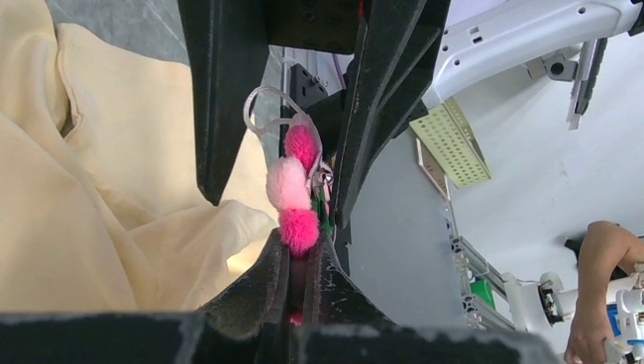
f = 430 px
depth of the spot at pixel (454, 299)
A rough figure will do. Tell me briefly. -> The camera is 756 mm from the spot at pixel (454, 299).
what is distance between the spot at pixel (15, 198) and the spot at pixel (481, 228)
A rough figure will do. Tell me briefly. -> It's about 2004 mm.
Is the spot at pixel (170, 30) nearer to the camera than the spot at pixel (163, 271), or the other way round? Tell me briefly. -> The spot at pixel (163, 271) is the nearer one.
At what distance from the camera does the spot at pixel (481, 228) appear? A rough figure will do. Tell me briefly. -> Somewhere near 1994 mm.
